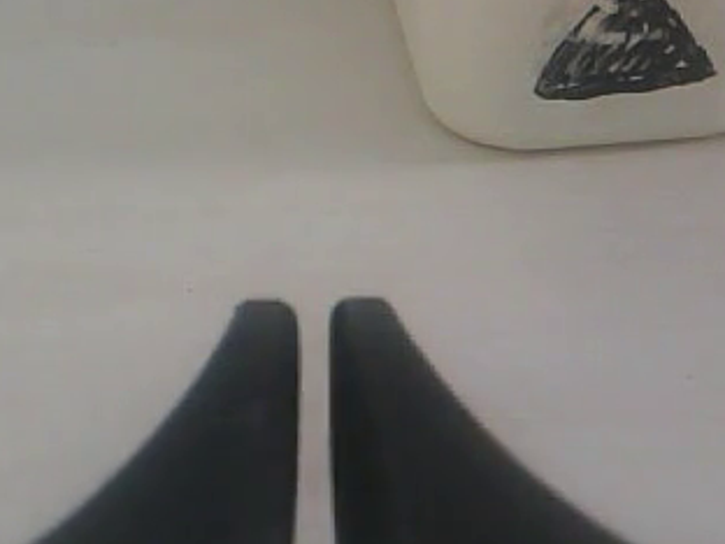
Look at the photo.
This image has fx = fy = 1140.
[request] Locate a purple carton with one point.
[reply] I can't answer that: there isn't a purple carton in the photo.
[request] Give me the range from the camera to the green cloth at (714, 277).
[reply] I can't answer that: there isn't a green cloth in the photo.
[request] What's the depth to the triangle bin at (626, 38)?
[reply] Around 44.4 cm.
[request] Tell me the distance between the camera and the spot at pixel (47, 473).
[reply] Approximately 35.7 cm.
